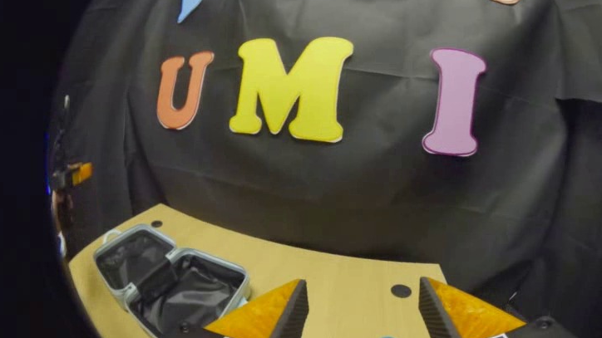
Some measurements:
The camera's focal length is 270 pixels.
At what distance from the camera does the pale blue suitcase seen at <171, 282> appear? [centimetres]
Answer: ~50.6 cm
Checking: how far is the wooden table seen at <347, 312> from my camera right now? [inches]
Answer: ~19.6 in
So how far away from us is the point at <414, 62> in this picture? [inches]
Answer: ~22.2 in
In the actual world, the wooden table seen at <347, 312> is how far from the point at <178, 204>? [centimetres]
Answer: ~71.2 cm
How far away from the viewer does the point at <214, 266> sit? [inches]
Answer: ~21.8 in
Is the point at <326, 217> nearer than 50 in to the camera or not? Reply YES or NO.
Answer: YES
